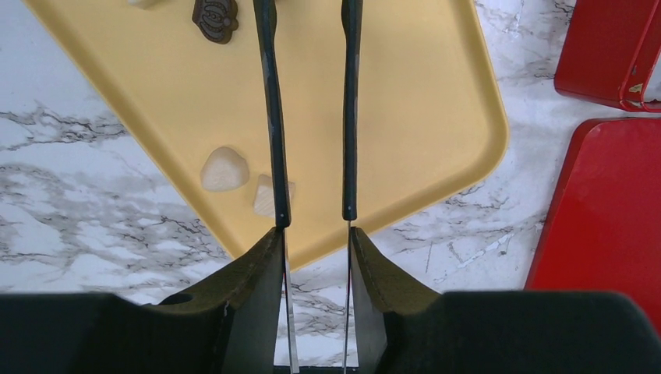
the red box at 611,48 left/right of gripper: right
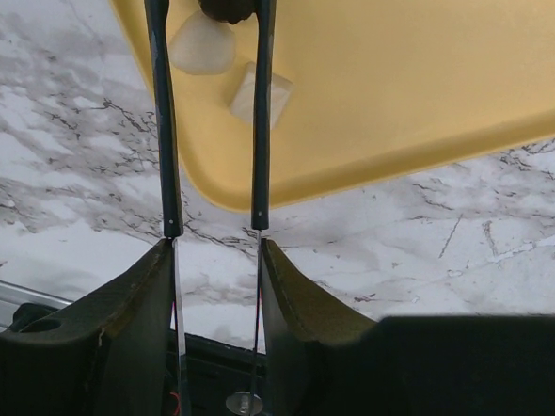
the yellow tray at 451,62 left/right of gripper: right
